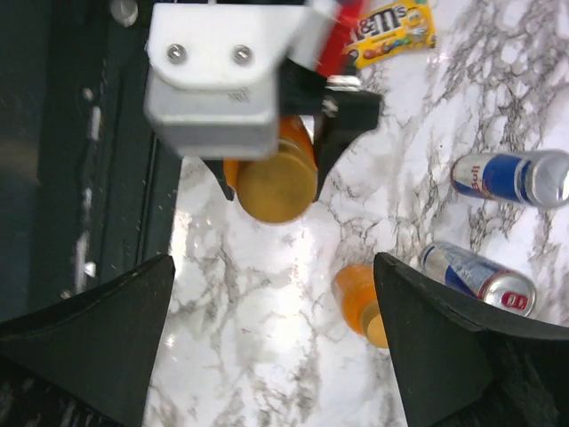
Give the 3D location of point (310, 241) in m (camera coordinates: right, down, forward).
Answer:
(0.029, 0.032, 0.433)

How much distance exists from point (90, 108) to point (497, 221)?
51.3 centimetres

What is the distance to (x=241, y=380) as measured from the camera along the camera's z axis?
17.88 inches

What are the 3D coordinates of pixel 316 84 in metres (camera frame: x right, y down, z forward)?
(0.009, -0.041, 0.109)

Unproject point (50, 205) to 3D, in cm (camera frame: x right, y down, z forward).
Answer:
(-27.9, -1.2, 40.7)

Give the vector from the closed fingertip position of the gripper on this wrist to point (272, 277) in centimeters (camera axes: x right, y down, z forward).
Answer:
(-1.2, 5.9, 28.8)

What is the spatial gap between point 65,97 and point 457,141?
0.46m

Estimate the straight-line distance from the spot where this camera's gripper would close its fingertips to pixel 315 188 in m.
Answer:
0.05

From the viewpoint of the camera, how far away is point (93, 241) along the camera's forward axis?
0.42 metres

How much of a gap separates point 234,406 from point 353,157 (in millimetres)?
359

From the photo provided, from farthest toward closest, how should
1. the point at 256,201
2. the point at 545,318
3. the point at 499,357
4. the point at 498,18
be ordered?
the point at 545,318, the point at 498,18, the point at 256,201, the point at 499,357

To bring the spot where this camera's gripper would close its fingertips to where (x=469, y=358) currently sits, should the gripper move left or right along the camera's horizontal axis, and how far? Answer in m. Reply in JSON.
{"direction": "right", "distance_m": 0.044}

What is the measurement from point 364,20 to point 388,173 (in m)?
0.17

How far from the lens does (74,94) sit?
1.285ft

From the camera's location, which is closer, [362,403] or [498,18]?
[498,18]

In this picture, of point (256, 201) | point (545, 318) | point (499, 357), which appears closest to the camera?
point (499, 357)

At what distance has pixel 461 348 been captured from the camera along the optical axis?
0.07 m

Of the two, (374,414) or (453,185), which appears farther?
(374,414)

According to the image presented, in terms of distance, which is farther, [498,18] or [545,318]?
[545,318]

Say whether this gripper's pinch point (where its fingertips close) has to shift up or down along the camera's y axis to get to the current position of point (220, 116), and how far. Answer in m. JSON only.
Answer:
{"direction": "up", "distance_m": 0.049}

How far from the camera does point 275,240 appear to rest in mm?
431

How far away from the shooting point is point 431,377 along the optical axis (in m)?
0.09

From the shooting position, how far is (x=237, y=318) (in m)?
0.44

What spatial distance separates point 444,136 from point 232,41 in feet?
1.25

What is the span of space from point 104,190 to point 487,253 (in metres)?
0.48

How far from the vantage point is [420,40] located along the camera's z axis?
15.19 inches

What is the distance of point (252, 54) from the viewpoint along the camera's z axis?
0.11 meters
